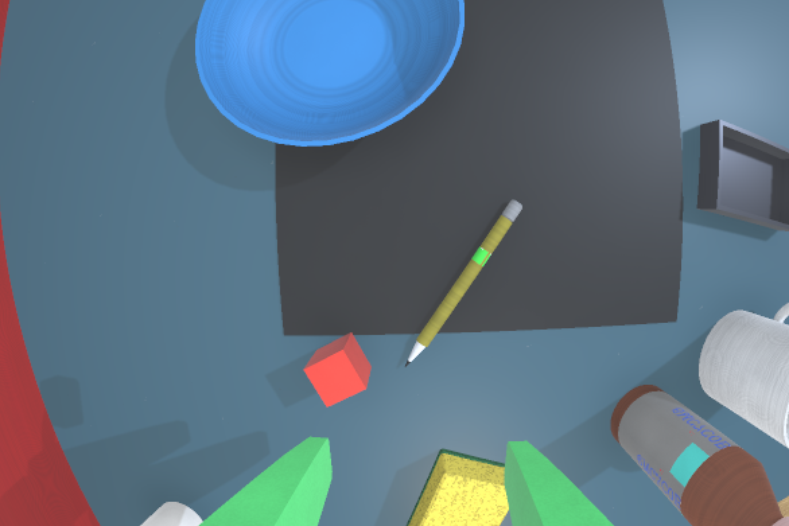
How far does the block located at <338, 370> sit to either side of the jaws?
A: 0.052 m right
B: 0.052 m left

B: 0.052 m left

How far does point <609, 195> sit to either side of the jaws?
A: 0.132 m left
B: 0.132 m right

B: 0.132 m right

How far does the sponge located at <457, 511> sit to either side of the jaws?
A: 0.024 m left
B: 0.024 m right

B: 0.024 m right

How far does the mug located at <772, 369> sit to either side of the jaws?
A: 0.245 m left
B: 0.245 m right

B: 0.245 m right

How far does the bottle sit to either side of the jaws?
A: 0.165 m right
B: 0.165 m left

A: 0.165 m right

